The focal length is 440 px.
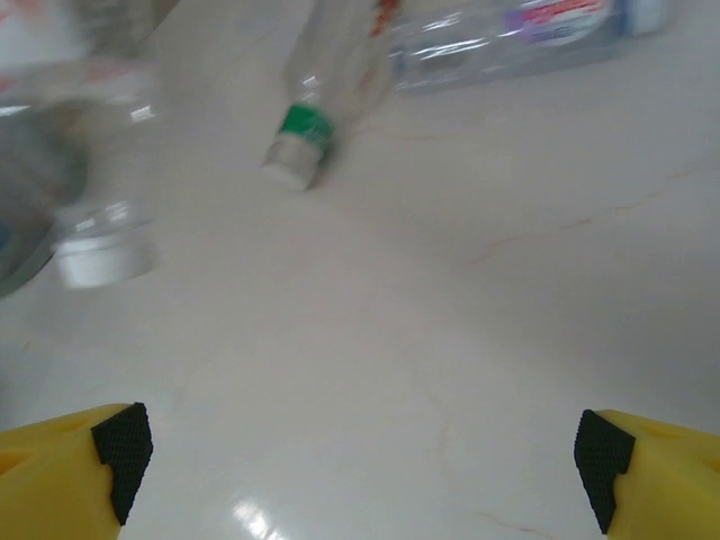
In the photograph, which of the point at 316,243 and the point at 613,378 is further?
the point at 316,243

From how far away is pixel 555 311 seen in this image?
25.9cm

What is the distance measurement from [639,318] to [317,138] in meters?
0.249

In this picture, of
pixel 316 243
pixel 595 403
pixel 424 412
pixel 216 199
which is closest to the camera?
pixel 595 403

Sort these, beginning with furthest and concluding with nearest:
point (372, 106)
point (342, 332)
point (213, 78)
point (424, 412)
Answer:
point (213, 78), point (372, 106), point (342, 332), point (424, 412)

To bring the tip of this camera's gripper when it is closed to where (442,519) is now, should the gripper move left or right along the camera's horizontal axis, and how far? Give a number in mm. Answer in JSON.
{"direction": "right", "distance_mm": 45}

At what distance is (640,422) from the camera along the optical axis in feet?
0.276

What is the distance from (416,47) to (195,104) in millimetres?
267

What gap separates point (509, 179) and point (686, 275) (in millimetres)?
119

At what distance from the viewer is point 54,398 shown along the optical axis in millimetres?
381

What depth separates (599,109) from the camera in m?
0.300

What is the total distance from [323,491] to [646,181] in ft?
0.897

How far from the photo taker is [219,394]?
1.052ft

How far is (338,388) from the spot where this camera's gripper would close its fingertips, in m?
0.201

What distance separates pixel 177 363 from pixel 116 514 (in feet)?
0.922

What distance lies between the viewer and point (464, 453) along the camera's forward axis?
0.246 m

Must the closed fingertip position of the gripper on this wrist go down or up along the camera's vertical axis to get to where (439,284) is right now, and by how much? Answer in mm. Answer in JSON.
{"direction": "up", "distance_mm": 24}

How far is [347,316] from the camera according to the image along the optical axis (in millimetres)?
308

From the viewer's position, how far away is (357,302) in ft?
1.016

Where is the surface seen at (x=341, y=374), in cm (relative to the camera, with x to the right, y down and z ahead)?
(-1.1, 6.9, 29.3)

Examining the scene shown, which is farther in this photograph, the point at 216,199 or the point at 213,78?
the point at 213,78

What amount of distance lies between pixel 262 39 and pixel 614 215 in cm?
40.3

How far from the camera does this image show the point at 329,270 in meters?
0.329

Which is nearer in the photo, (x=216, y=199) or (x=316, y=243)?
(x=316, y=243)

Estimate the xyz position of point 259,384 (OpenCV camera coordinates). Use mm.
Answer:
(-70, 81, 312)

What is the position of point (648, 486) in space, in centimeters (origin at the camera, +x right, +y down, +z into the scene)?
(4.9, 3.6, 7.3)

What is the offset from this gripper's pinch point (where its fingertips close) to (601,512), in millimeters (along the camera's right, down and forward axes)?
(47, 15, -7)
